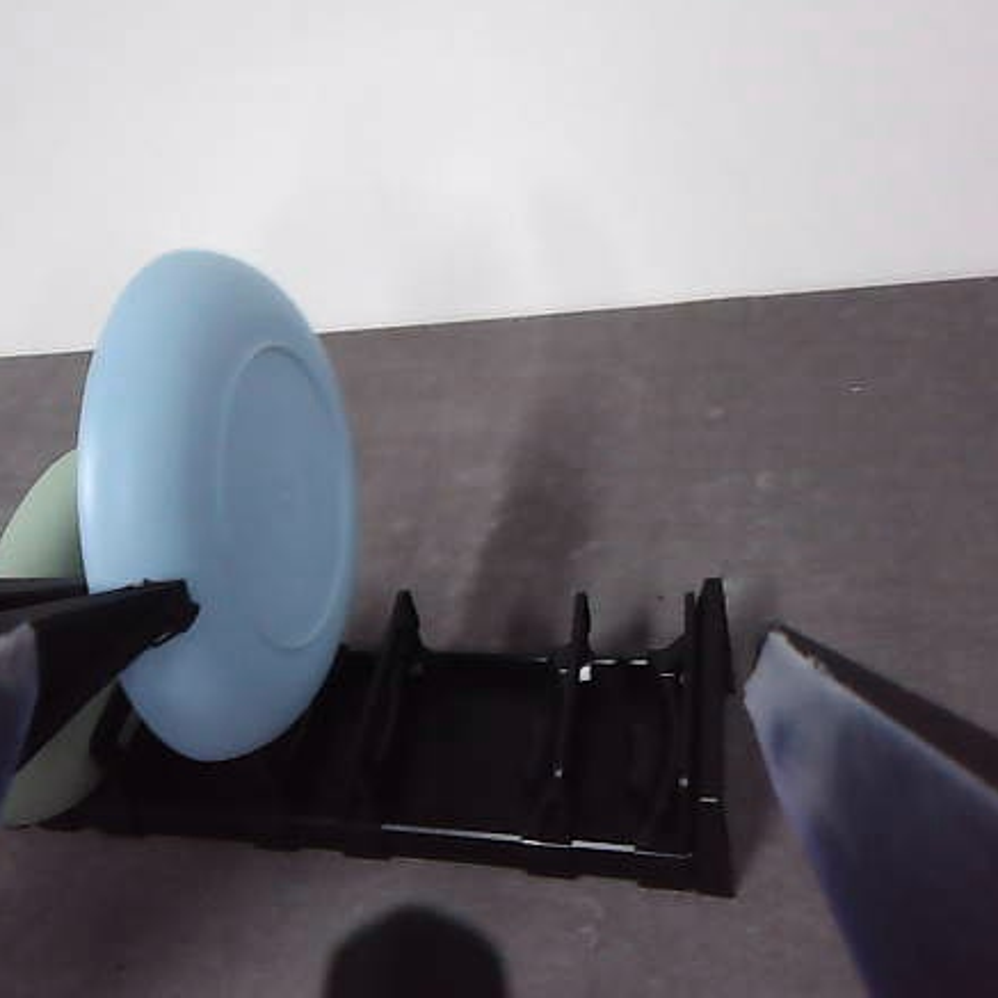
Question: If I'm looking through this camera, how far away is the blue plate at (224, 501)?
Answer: Depth: 38.8 cm.

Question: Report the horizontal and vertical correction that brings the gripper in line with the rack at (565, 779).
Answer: Move the gripper 7.6 cm right and 24.0 cm down.

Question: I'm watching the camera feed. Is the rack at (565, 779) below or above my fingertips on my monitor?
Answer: In the 2D image, the rack at (565, 779) is below the fingertips.

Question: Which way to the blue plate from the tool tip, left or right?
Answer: I'm going with left.

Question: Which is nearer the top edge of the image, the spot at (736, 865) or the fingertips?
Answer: The fingertips are nearer the top of the image than the spot at (736, 865).

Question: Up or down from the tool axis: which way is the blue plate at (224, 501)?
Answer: To aim directly at the blue plate at (224, 501), the end effector must shift, in its own frame, down.

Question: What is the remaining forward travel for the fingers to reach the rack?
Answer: Looks like 26.9 cm.

